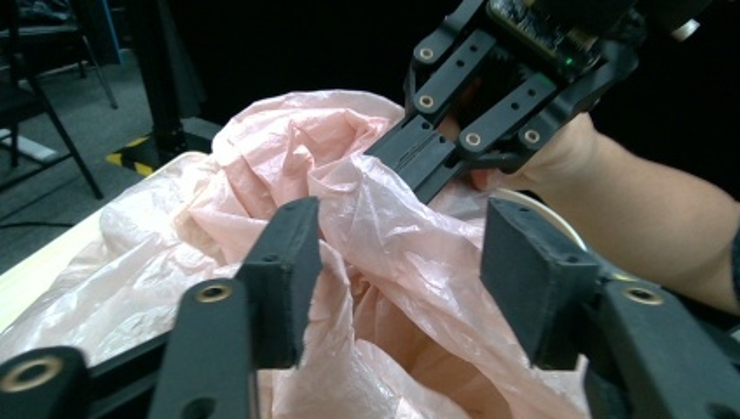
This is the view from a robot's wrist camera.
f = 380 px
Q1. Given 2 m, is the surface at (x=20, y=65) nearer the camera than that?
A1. yep

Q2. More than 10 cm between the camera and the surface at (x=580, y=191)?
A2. yep

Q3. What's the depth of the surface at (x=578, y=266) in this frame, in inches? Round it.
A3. 3 in

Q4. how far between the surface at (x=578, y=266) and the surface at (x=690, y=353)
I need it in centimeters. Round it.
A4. 2 cm

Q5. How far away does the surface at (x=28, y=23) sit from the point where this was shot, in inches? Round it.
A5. 62 in

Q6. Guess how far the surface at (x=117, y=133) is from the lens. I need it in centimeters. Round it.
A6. 177 cm

